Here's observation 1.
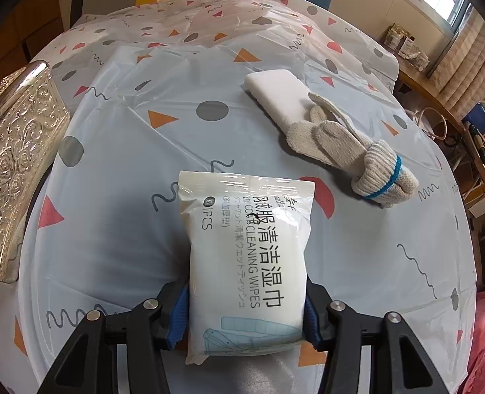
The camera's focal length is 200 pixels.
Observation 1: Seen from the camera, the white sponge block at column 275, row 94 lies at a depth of 7 inches.
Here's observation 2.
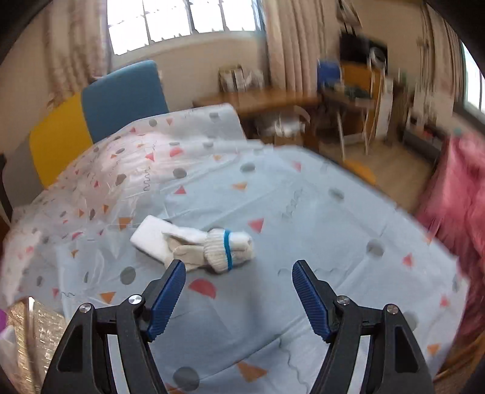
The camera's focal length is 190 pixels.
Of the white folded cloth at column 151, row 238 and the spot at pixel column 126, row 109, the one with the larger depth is the spot at pixel column 126, row 109.
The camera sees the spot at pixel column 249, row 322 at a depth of 7 inches.
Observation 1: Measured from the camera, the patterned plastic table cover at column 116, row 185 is 5 inches away.
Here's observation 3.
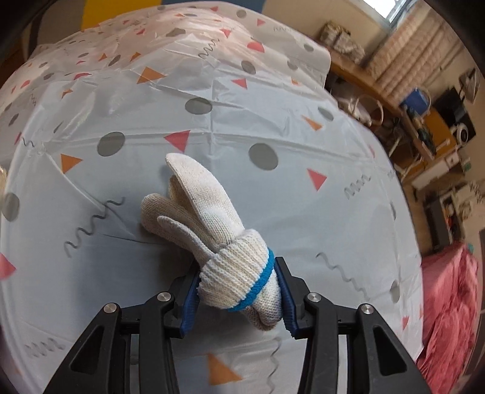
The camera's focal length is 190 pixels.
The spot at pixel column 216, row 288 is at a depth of 3 inches.
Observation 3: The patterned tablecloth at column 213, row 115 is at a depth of 7 inches.
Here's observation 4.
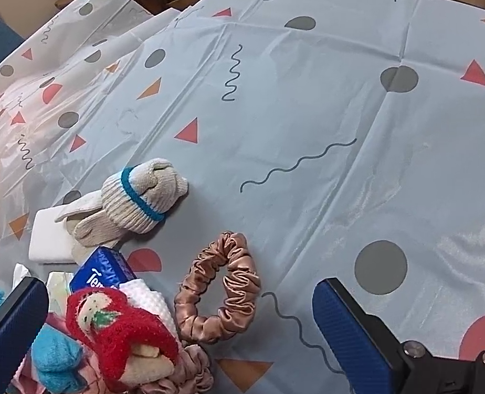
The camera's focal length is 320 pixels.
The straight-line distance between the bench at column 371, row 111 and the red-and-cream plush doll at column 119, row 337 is 8 inches.
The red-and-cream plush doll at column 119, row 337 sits 5 inches from the camera.
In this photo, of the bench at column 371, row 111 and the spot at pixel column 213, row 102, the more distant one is the spot at pixel column 213, row 102.
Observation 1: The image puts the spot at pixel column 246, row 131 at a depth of 7 inches.
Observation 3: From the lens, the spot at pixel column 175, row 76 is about 7 inches away.
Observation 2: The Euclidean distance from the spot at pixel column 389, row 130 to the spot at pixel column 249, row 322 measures 88 inches.
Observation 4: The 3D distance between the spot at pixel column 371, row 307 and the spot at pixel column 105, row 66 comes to 18 inches.
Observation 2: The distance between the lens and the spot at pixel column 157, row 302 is 3 inches.
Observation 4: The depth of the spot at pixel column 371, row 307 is 6 inches.
